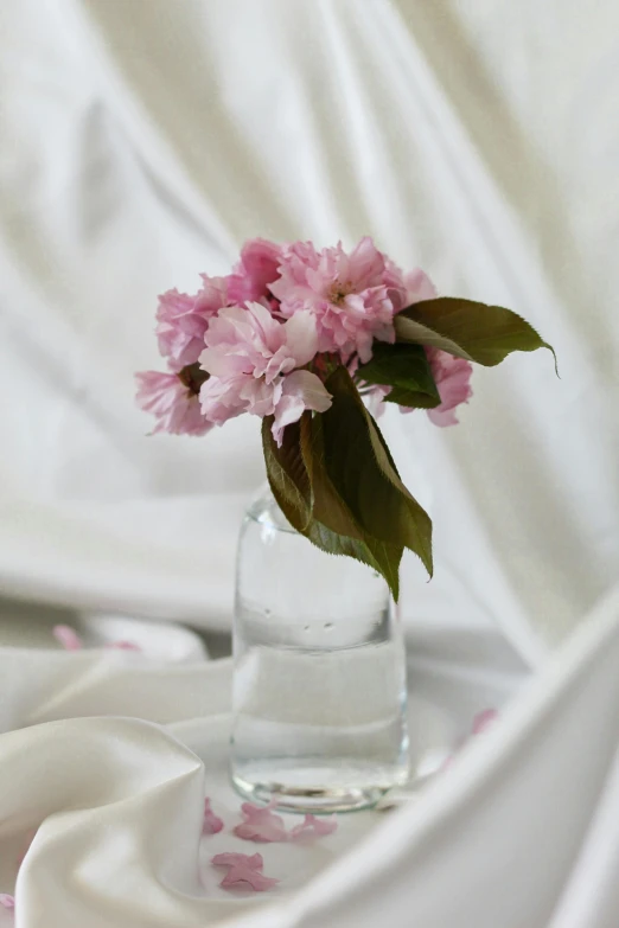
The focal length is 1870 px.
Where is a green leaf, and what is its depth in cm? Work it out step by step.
Pixel: (365, 472)
Opposite edges: (327, 379), (429, 571)
Size in pixels = √((429 - 327)² + (571 - 379)²) = 217 px
True size ≈ 8.8 cm
Depth = focal length · true size / size in pixels = 1870 · 8.8 / 217 = 75.8 cm
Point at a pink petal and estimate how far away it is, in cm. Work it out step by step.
Pixel: (299, 400)
Opposite edges: (273, 436), (318, 377)
Size in pixels = √((318 - 273)² + (436 - 377)²) = 74 px
True size ≈ 3.0 cm
Depth = focal length · true size / size in pixels = 1870 · 3.0 / 74 = 75.8 cm
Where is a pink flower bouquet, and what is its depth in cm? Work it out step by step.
Pixel: (326, 377)
Opposite edges: (159, 299), (454, 423)
Size in pixels = √((454 - 159)² + (423 - 299)²) = 320 px
True size ≈ 13.2 cm
Depth = focal length · true size / size in pixels = 1870 · 13.2 / 320 = 77.1 cm
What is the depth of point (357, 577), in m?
0.867
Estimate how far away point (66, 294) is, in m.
1.122
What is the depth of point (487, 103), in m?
1.020
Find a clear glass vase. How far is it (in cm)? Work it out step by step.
Pixel: (314, 673)
Opposite edges: (267, 491), (336, 811)
Size in pixels = √((336 - 267)² + (811 - 491)²) = 327 px
True size ≈ 15.1 cm
Depth = focal length · true size / size in pixels = 1870 · 15.1 / 327 = 86.4 cm
